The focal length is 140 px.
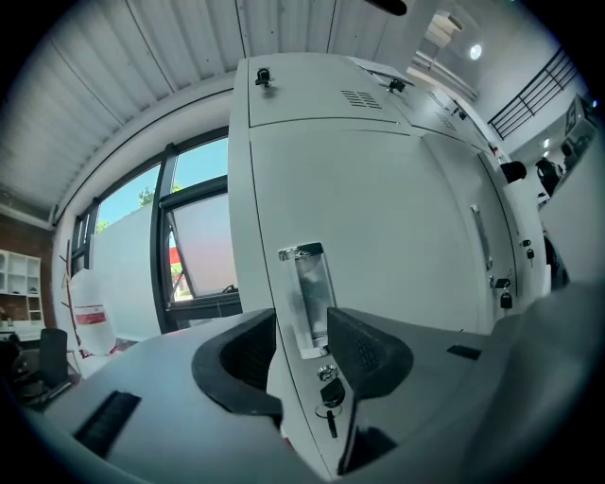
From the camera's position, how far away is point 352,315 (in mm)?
79

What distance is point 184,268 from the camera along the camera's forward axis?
1.033 metres

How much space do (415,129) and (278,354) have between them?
41.2 cm

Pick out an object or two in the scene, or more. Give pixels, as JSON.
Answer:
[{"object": "hanging key", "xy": [327, 391]}]

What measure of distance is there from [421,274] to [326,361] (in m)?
0.141

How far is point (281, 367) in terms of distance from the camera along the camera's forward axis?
0.113m

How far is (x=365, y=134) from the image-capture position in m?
0.174

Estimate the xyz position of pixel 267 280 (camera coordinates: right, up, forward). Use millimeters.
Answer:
(-33, -38, 130)

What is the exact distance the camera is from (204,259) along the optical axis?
1051 mm

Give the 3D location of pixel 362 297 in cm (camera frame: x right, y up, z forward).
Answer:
(5.9, -5.7, 13.0)

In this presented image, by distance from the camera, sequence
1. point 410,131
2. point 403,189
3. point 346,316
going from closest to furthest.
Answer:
point 346,316
point 403,189
point 410,131

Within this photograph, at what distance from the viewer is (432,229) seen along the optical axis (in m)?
0.148

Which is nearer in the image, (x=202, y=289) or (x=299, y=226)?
(x=299, y=226)

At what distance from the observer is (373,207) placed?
0.149 meters

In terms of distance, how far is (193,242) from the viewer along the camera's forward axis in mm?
1031

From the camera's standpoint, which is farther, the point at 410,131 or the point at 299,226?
the point at 410,131

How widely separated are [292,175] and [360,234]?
0.325 feet

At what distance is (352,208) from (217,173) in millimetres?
1386
